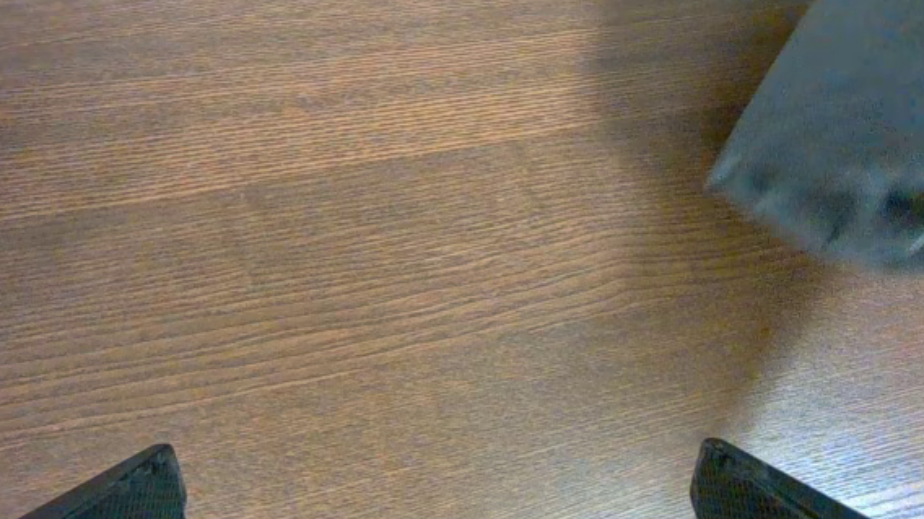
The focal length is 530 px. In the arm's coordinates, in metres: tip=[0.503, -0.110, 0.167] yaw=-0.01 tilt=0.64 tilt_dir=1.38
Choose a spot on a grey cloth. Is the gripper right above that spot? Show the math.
Grey cloth: pixel (840, 160)
Spot straight below the gripper: (394, 410)
Error right in the picture ≈ 0.184 m
Error up in the picture ≈ 0.110 m
Picture right, in the arm's axes = (cos(yaw), sin(yaw)) = (cos(-0.01), sin(-0.01)) = (1.000, -0.010)
Picture up, in the arm's axes = (-sin(yaw), cos(yaw)) = (0.010, 1.000)
Move = error right * picture right + error up * picture up = 0.184 * (1.000, -0.010) + 0.110 * (0.010, 1.000) = (0.185, 0.108) m
Goal = tip + move = (0.503, -0.110) + (0.185, 0.108) = (0.688, -0.002) m
Length of the move = sqrt(0.185^2 + 0.108^2) = 0.214 m
Lined up (within 0.02 m)? 0.214 >= 0.02, so no
